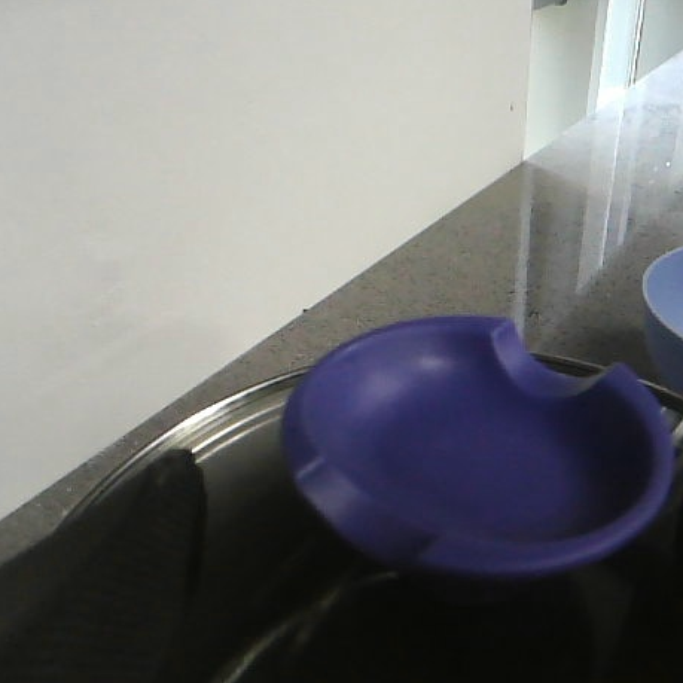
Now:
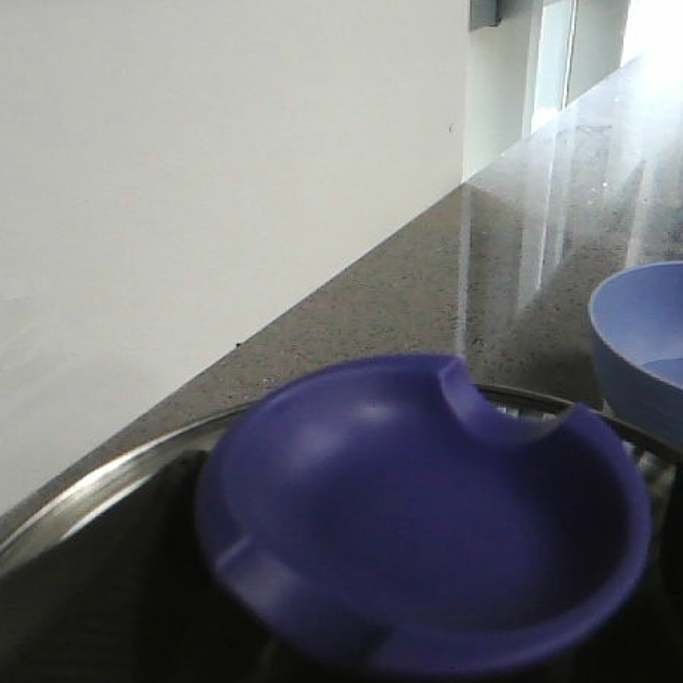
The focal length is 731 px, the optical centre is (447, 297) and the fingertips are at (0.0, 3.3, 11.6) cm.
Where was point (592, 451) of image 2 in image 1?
[625, 406]
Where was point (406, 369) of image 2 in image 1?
[462, 329]
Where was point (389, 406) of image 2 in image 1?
[447, 361]
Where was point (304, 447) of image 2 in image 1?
[371, 389]
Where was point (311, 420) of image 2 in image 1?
[378, 368]
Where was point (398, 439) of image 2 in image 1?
[454, 388]
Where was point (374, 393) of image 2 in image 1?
[433, 349]
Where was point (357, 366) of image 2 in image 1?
[417, 325]
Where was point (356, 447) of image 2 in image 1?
[416, 392]
